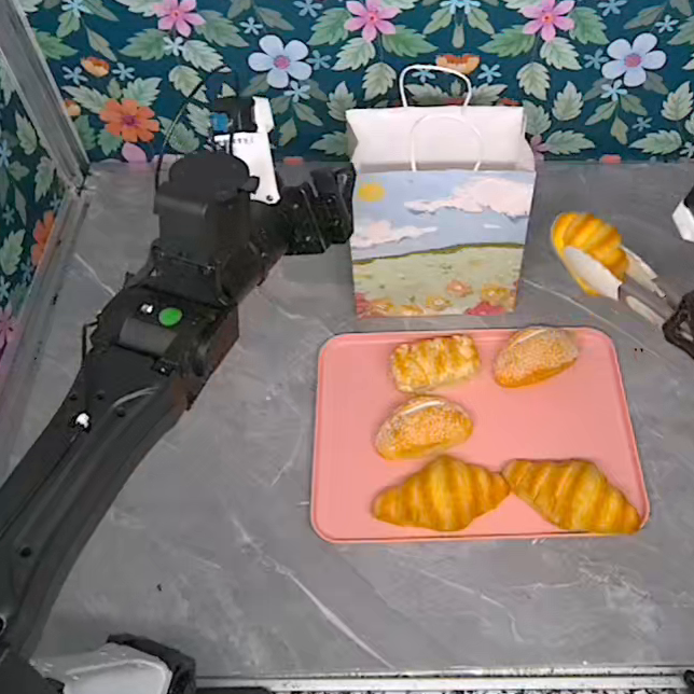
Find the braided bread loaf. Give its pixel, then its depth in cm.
(419, 365), 96.3 cm
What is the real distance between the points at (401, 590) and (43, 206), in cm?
78.9
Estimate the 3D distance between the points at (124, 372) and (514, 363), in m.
0.549
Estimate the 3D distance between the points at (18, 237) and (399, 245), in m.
0.585
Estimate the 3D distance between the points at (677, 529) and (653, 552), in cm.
4.0
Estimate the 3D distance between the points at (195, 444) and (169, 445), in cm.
3.0
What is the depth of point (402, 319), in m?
1.056
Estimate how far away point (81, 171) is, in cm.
125.6
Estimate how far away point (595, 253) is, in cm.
77.7
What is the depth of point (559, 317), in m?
1.063
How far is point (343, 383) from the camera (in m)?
1.003
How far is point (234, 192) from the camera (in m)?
0.562
